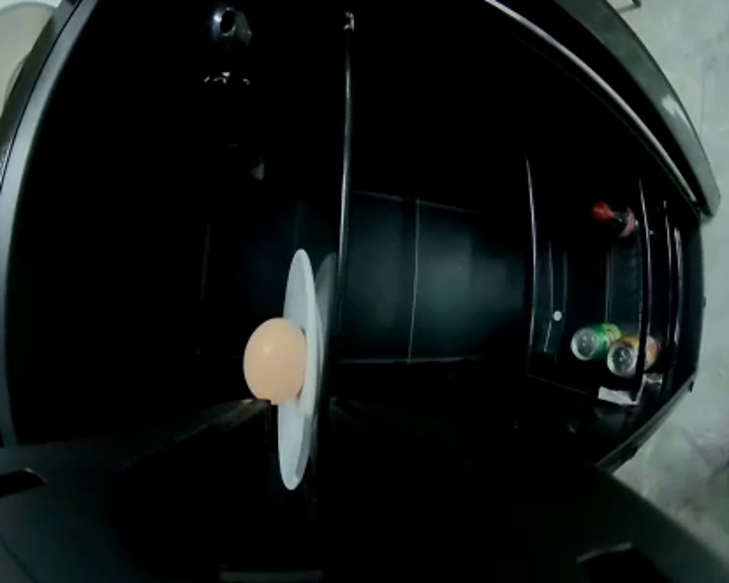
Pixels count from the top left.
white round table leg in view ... no
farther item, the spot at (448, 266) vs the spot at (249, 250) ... the spot at (448, 266)
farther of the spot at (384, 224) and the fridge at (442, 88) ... the spot at (384, 224)
